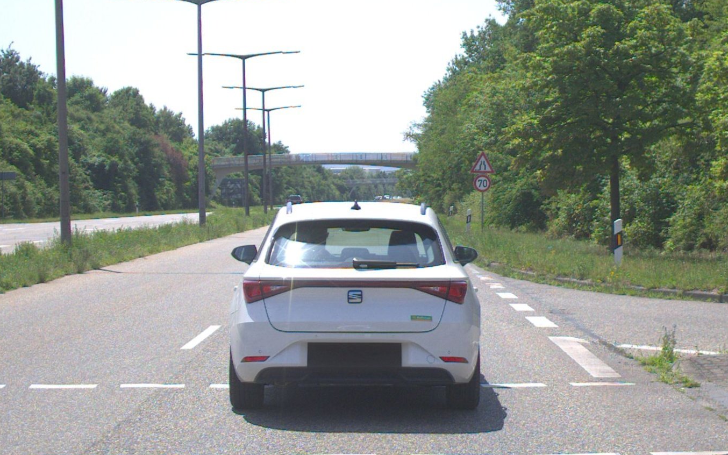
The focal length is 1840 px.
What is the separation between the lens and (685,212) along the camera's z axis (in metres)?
47.8

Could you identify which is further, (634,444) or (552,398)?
(552,398)

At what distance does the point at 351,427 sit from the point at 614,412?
6.83 feet

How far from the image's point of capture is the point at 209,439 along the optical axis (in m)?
11.5

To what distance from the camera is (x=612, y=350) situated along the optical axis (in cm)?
1756

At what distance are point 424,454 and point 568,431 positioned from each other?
3.93 ft

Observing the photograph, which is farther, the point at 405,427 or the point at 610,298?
the point at 610,298

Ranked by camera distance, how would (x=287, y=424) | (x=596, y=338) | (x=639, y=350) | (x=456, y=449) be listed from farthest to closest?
(x=596, y=338), (x=639, y=350), (x=287, y=424), (x=456, y=449)

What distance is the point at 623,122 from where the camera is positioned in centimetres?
4247

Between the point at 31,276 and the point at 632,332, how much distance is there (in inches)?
491

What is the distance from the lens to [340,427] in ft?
39.1

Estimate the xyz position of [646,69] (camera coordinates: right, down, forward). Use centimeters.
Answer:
(663, -367, 4307)

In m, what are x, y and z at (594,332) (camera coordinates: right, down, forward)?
(2.48, 1.11, 19.70)

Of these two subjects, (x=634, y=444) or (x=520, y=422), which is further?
(x=520, y=422)

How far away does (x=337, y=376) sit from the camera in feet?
37.7

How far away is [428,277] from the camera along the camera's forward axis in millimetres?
11591

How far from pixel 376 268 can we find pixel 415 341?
521 millimetres

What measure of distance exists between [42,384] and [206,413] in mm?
2417

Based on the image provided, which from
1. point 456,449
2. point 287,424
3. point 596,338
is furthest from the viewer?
point 596,338

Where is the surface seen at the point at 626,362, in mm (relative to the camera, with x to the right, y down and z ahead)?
(2343, 1200, 16423)

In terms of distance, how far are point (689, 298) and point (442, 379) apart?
590 inches

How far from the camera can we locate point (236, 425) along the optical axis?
11977 mm

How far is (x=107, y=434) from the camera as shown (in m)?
11.4
